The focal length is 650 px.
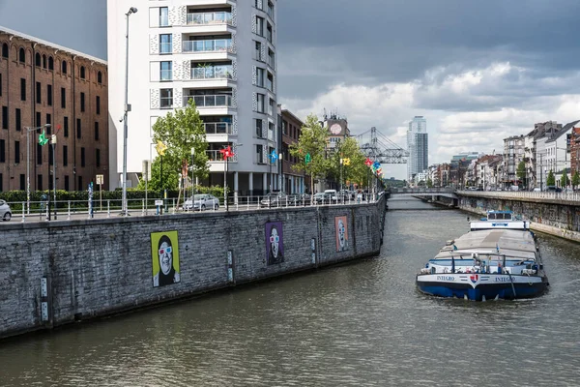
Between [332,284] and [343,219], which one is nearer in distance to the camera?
[332,284]

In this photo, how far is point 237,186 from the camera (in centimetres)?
7125

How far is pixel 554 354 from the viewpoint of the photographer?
24562 mm

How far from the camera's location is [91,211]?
31391 mm

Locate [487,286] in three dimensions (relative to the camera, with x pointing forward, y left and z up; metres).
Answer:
(34.62, -10.59, -5.00)

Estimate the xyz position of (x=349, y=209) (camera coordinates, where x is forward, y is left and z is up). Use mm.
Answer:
(56875, -5231, -1403)

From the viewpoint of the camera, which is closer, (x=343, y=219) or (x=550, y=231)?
(x=343, y=219)

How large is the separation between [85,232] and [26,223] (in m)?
3.31

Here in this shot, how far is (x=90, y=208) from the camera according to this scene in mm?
31344

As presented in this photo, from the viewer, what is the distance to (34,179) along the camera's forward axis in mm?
73688

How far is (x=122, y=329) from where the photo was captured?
2844cm

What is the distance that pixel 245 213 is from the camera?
41.8m

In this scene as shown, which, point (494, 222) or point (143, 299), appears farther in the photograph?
point (494, 222)

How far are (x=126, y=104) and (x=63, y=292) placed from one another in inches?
549

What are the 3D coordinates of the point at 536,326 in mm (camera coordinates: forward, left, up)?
(28984, -11075, -5960)

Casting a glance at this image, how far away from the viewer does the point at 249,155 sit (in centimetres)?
7250

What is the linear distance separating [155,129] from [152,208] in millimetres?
13140

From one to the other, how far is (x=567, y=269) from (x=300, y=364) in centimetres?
2959

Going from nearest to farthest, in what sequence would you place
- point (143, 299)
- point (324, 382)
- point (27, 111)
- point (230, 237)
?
1. point (324, 382)
2. point (143, 299)
3. point (230, 237)
4. point (27, 111)

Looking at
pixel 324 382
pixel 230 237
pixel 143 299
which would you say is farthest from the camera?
pixel 230 237

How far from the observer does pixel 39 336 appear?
26.8m

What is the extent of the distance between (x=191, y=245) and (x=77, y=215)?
6866 mm

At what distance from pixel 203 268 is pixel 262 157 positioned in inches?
1531
